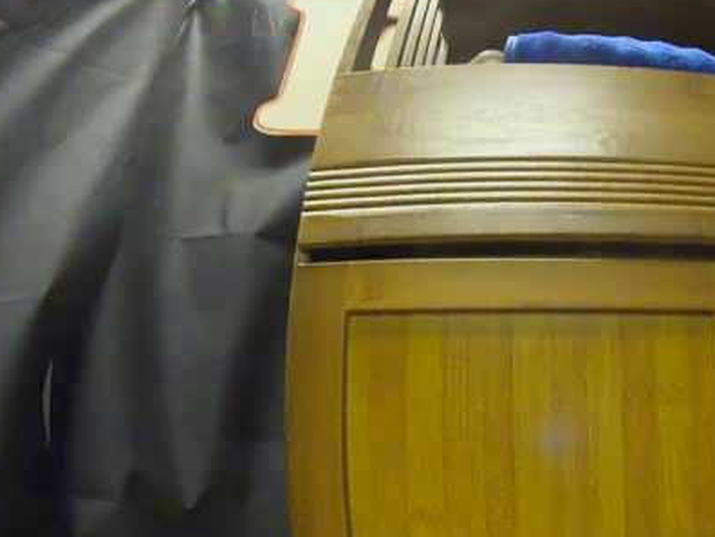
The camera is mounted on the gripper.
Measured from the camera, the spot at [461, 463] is 11.0 in away.
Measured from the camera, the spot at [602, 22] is 28.3 in away.
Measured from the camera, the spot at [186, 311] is 29.0 in away.
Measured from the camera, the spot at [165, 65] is 32.9 in away.
